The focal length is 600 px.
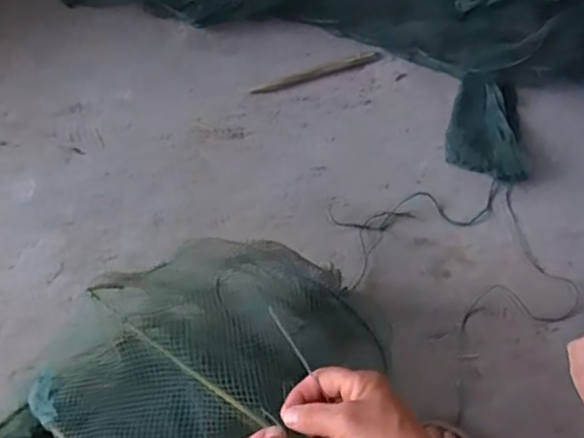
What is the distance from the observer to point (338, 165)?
2.768 ft

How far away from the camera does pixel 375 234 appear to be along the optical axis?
0.80 metres

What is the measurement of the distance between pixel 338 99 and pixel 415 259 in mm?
276

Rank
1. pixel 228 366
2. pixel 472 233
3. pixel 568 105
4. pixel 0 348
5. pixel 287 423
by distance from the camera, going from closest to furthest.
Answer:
pixel 287 423, pixel 228 366, pixel 0 348, pixel 472 233, pixel 568 105

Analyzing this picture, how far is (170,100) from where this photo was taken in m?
0.88

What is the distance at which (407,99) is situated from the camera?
35.58 inches

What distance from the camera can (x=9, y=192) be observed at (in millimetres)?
799

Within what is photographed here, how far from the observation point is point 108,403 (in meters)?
0.55

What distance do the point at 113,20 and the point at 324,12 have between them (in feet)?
1.09

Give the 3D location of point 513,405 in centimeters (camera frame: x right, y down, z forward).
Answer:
(26.2, 22.0, 70.8)

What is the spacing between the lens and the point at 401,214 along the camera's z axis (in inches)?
32.01

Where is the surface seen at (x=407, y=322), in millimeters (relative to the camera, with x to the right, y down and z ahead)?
(143, 128, 742)

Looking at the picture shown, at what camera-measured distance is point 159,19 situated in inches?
37.46

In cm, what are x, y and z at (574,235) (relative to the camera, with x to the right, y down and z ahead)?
(38.0, 2.2, 80.4)

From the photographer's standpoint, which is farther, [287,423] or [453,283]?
[453,283]

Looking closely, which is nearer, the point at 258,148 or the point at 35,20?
the point at 258,148

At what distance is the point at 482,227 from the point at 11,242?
618 millimetres

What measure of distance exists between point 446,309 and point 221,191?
33.2 centimetres

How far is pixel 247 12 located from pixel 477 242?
1.584 ft

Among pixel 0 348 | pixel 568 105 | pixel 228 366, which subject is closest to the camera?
pixel 228 366

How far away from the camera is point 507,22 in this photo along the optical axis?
3.131 feet

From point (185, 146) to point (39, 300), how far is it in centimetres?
27.9

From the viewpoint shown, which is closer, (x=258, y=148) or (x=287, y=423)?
(x=287, y=423)
